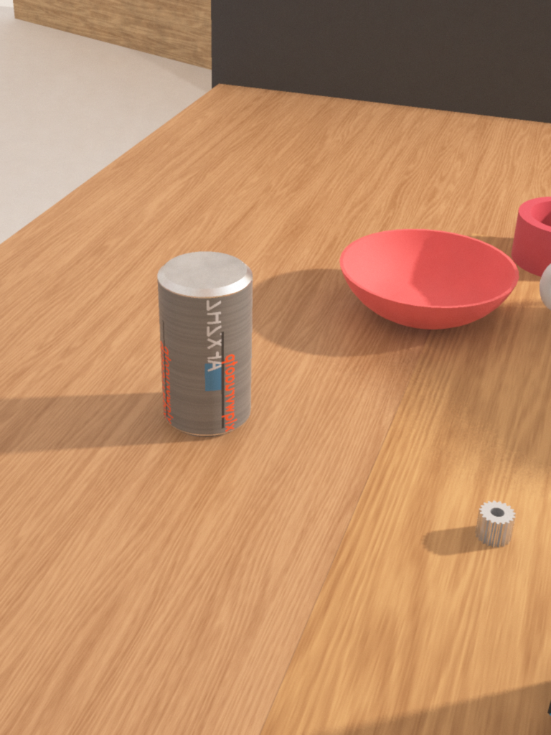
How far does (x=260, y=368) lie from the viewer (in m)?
0.798

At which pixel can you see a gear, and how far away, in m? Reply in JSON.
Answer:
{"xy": [495, 524], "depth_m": 0.614}

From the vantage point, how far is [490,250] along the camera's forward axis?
90.4cm

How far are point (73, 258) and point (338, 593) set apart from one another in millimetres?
508

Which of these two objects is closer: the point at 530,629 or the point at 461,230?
the point at 530,629

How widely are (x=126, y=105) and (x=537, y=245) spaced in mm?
3465

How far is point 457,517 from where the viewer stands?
647mm

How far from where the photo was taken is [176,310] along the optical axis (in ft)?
2.171

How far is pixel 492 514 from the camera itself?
0.628m

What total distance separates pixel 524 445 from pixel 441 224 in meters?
0.400

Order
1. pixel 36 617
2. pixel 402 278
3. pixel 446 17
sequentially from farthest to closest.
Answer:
pixel 446 17 > pixel 402 278 > pixel 36 617

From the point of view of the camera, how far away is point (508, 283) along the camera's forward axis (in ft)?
2.840

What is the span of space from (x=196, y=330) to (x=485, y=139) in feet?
2.517

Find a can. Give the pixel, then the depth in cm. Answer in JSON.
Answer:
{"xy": [206, 342], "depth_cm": 66.9}

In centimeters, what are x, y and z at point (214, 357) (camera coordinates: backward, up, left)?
(-67.6, 0.7, 4.2)

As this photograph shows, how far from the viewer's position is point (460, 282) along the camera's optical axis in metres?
0.915

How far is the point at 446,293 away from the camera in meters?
0.909

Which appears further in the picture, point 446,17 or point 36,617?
point 446,17

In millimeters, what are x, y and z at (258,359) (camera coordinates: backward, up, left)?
(-810, 6, 14)
